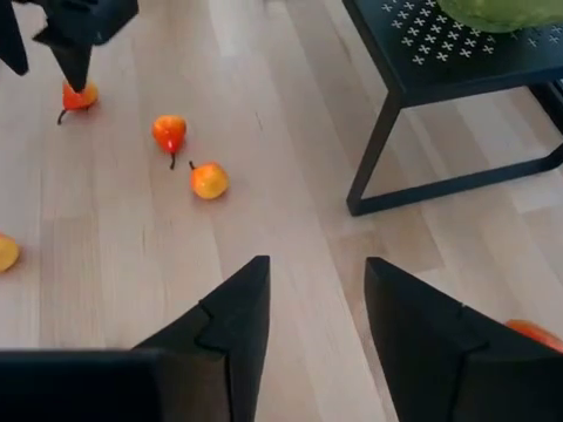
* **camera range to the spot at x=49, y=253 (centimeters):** 31.2
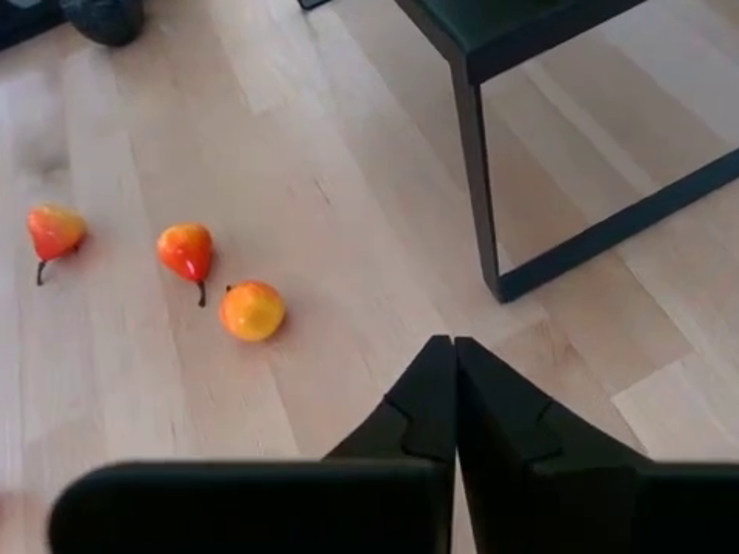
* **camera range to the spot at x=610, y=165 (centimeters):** 27.6
